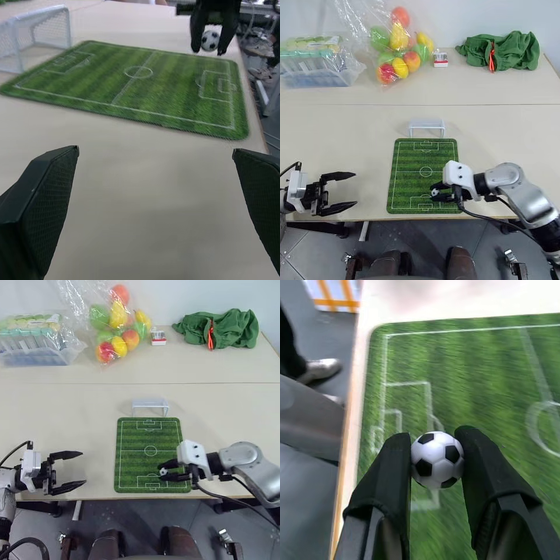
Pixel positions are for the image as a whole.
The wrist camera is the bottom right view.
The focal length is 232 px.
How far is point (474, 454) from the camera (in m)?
0.076
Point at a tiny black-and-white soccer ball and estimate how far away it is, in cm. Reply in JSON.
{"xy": [437, 458], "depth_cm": 7.9}
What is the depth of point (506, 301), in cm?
18.9
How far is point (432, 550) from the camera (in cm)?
10.7
